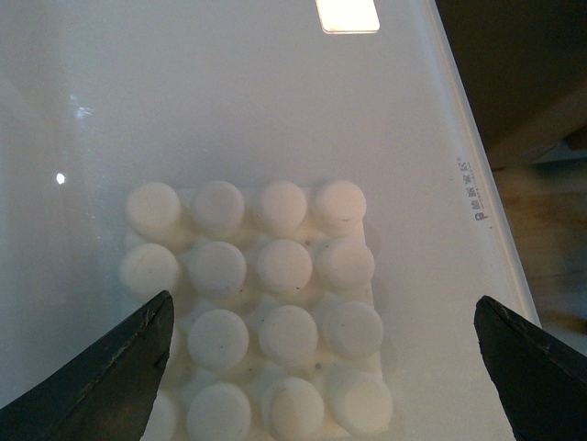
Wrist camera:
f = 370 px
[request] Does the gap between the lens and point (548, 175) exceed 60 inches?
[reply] No
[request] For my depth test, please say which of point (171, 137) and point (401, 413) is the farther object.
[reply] Point (171, 137)
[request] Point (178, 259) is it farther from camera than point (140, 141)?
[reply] No
